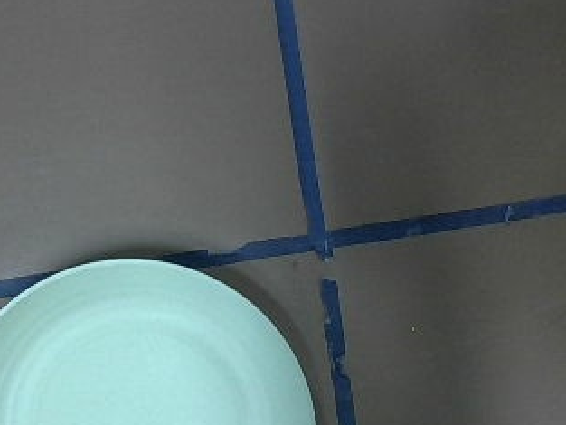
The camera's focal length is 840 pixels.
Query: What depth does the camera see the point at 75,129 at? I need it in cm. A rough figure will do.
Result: 48
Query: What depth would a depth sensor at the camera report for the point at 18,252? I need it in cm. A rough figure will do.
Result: 47
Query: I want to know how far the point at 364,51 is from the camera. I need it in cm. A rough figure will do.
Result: 48
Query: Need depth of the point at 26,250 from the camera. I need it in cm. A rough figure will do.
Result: 47
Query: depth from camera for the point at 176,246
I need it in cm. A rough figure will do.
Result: 48
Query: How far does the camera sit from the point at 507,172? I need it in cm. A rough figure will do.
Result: 49
